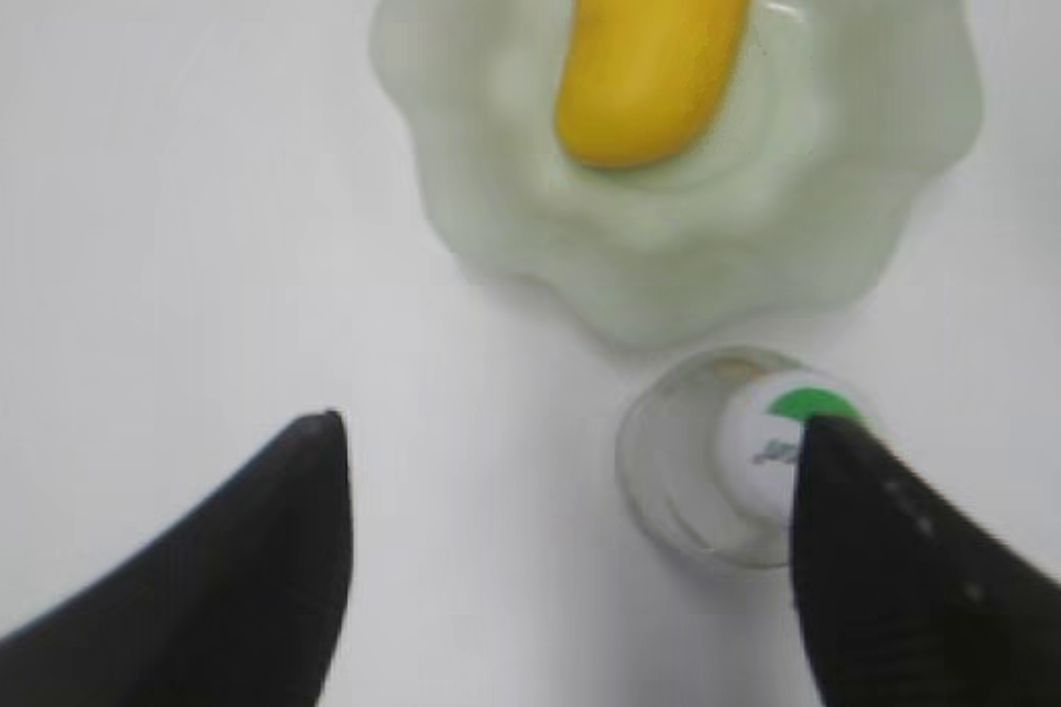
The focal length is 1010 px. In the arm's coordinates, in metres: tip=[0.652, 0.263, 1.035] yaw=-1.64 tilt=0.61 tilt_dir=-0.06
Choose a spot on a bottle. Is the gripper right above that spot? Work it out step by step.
Bottle: at (757, 412)
Spot straight below the gripper: (562, 482)
Error right in the picture ≈ 0.038 m
Error up in the picture ≈ 0.017 m
Picture right, in the arm's axes = (cos(yaw), sin(yaw)) = (cos(-1.64), sin(-1.64)) = (-0.069, -0.998)
Picture up, in the arm's axes = (-sin(yaw), cos(yaw)) = (0.998, -0.069)
Move = error right * picture right + error up * picture up = 0.038 * (-0.069, -0.998) + 0.017 * (0.998, -0.069) = (0.014, -0.039) m
New position = tip + move = (0.652, 0.263) + (0.014, -0.039) = (0.666, 0.224) m
Length of the move = sqrt(0.014^2 + (-0.039)^2) = 0.041 m
Lined up (within 0.02 m)? 0.041 >= 0.02, so no
